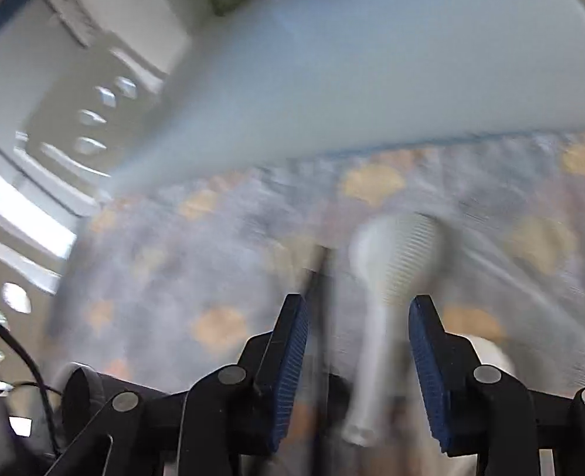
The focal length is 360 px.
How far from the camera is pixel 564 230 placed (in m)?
0.212

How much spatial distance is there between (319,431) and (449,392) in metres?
0.192

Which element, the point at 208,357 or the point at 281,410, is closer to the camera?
the point at 281,410

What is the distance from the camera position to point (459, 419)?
60 millimetres

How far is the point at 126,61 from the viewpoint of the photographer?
2.397 feet

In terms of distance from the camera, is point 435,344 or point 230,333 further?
point 230,333

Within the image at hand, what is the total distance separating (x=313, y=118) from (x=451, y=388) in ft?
1.228

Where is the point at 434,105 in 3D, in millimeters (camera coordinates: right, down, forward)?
(144, -137, 334)

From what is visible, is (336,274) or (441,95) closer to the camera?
(336,274)

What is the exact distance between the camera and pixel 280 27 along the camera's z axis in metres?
0.583

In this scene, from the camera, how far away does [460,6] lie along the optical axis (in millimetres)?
411

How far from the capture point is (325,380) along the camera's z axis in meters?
0.250

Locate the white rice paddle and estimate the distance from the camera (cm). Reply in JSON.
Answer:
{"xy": [391, 269], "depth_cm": 25.8}

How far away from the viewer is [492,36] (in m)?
0.352

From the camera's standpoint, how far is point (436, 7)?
0.430 metres

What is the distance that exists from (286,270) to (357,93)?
0.228 metres

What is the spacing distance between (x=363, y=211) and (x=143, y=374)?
26.9cm

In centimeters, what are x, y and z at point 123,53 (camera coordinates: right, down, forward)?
(-42.6, -42.8, 72.3)
